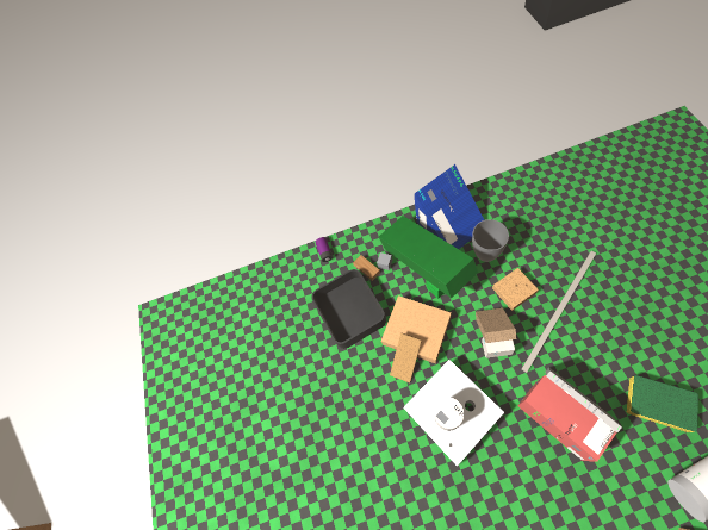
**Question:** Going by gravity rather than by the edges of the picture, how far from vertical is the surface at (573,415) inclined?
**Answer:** 90°

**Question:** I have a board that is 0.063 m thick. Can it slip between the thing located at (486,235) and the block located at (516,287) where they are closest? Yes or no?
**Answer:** no

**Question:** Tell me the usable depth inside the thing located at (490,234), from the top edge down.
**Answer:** 0.078 m

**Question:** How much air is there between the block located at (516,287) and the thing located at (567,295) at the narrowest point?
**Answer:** 0.046 m

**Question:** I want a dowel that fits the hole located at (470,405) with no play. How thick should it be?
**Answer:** 0.018 m

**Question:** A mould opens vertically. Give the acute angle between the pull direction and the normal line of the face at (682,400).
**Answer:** 0°

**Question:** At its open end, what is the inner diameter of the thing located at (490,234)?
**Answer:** 0.065 m

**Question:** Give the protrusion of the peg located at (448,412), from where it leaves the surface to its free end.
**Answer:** 0.055 m

